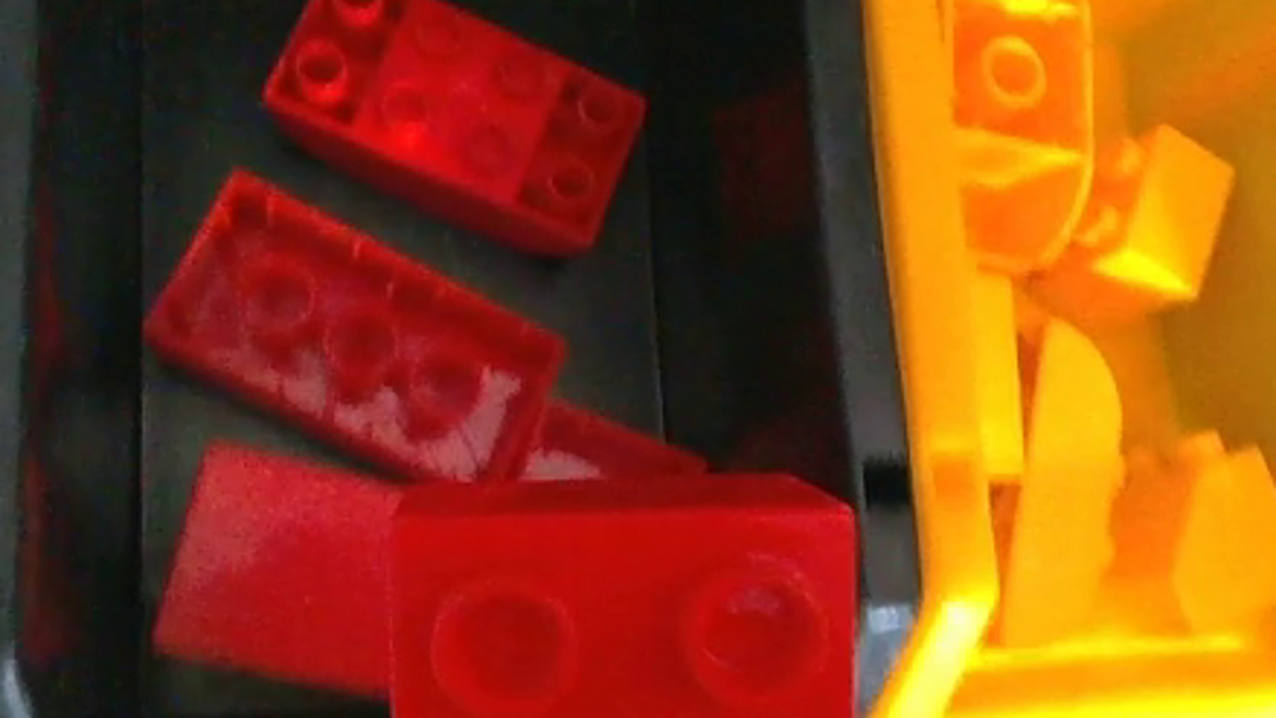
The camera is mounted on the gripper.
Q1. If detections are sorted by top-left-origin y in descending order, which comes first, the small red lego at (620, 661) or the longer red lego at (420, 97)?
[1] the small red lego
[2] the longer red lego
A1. [1] the small red lego

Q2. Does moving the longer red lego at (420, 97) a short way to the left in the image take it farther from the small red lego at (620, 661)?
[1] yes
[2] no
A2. [1] yes

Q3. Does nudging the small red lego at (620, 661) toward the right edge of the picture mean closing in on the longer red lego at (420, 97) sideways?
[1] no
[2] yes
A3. [1] no

